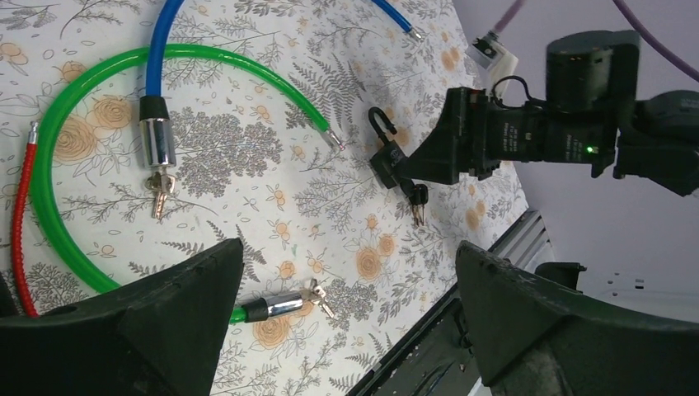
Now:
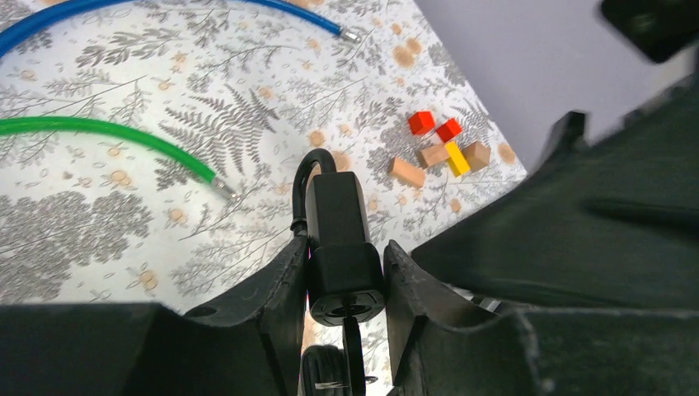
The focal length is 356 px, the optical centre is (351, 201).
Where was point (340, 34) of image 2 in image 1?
[409, 31]
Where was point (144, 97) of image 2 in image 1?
[278, 49]
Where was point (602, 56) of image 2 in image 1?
hidden
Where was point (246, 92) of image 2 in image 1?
[345, 63]
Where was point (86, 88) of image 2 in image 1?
[241, 31]
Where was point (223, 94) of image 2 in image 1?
[330, 61]
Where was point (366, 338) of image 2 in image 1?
[411, 274]
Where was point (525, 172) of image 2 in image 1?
[516, 174]
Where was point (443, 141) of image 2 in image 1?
hidden
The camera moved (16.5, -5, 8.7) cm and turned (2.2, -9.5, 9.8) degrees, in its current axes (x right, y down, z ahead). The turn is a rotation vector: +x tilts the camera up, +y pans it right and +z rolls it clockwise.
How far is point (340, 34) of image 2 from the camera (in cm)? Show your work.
Match in image 1: (409, 31)
Lens distortion: small
With the camera's turn undone = (409, 31) rotated by (-2.2, 9.5, -9.8) degrees = (440, 29)
Shift in x = 440 − 340 = 100 px
Pixels from centre = 440 − 351 = 89 px
Depth = (focal length × move right − pixels from centre × move ahead) ÷ shift = (356 × 16.5 − 89 × 8.7) ÷ 100 = (5874 − 774.3) ÷ 100 = 5099.7 ÷ 100 = 51.0 cm
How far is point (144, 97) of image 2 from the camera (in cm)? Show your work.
Match in image 1: (278, 49)
Lens distortion: small
With the camera's turn undone = (278, 49) rotated by (-2.2, 9.5, -9.8) degrees = (316, 77)
Shift in x = 316 − 144 = 172 px
Pixels from centre = 316 − 351 = -35 px
Depth = (focal length × move right − pixels from centre × move ahead) ÷ shift = (356 × 16.5 − (-35) × 8.7) ÷ 172 = (5874 − (-304.5)) ÷ 172 = 6178.5 ÷ 172 = 35.9 cm
